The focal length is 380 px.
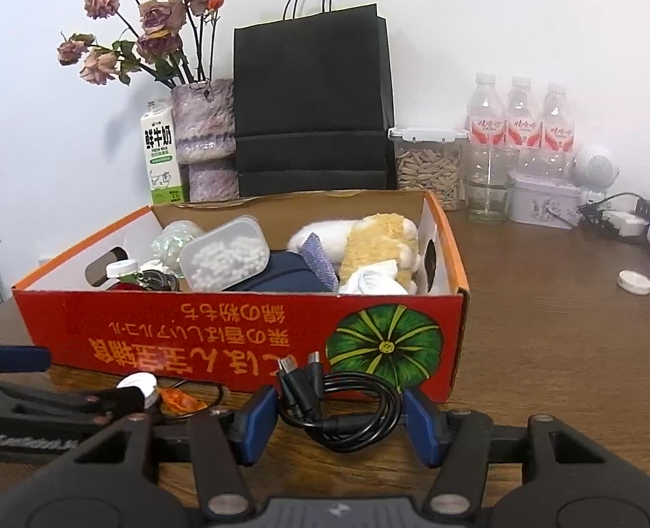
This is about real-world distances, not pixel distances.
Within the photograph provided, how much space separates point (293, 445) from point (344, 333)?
65 millimetres

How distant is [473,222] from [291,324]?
404mm

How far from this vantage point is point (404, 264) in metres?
0.278

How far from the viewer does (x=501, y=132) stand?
1.754ft

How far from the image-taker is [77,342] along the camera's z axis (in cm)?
23.0

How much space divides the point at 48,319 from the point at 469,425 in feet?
0.935

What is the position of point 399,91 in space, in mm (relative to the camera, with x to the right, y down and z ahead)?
(128, -309, 613)

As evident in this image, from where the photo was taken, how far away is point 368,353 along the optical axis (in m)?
0.189

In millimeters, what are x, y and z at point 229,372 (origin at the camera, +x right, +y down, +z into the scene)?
(-57, 63, 212)

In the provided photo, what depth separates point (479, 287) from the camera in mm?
327

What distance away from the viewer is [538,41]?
1.624 feet

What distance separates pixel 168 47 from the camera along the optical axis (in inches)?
20.19

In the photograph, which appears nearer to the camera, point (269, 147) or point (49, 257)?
point (269, 147)

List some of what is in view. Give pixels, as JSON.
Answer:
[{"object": "coiled black cable", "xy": [345, 408]}]

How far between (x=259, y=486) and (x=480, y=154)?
20.77 inches

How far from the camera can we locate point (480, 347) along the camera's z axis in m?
0.244

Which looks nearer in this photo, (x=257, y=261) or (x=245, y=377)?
(x=245, y=377)

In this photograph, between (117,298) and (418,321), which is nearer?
(418,321)
